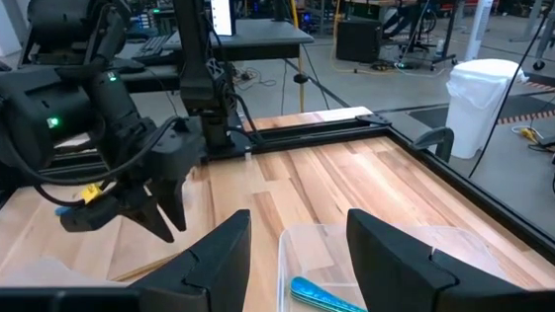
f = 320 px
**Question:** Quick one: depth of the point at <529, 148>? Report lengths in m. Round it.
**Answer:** 2.55m

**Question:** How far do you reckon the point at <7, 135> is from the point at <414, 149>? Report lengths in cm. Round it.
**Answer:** 63cm

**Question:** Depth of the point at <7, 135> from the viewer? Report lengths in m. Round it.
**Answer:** 0.25m

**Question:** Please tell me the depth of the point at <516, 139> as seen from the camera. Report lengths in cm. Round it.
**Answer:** 268cm

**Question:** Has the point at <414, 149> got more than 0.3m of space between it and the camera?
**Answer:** yes

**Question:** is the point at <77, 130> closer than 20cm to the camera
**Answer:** no

